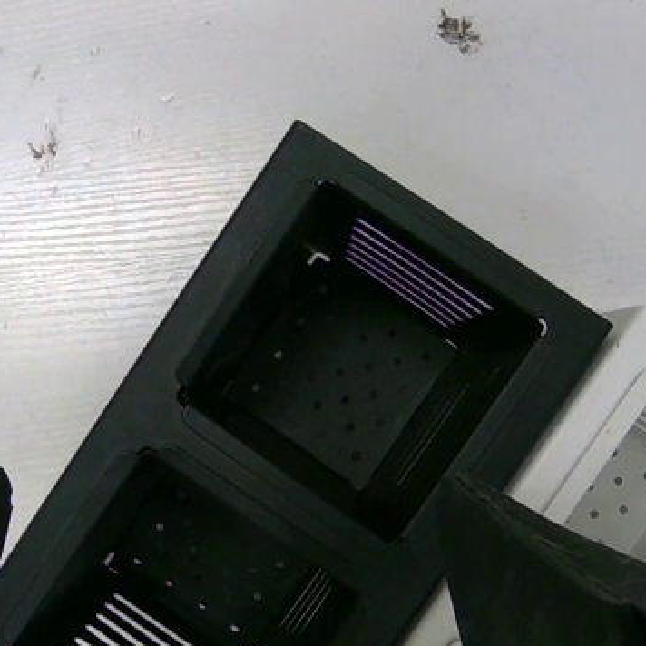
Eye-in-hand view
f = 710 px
- How far to go forward till I'm level with the black box located at x=225, y=565?
[A] 3.9 cm
[B] 6.0 cm
- B
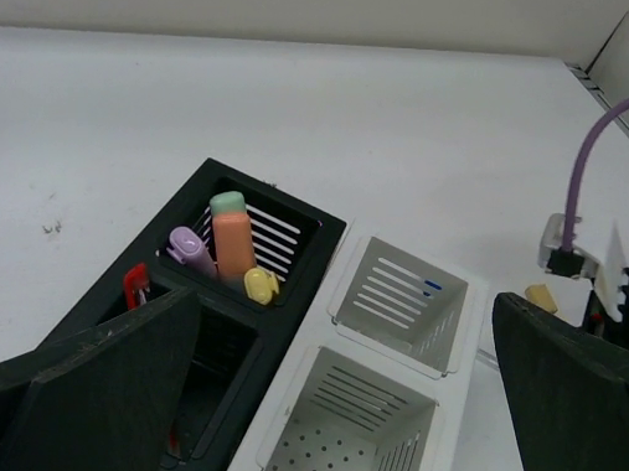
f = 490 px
- How far to go forward till I'm level with the small black compartmented box located at x=246, y=336?
[A] 5.2 cm
[B] 22.0 cm
[C] 2.5 cm
[D] 10.7 cm
- A
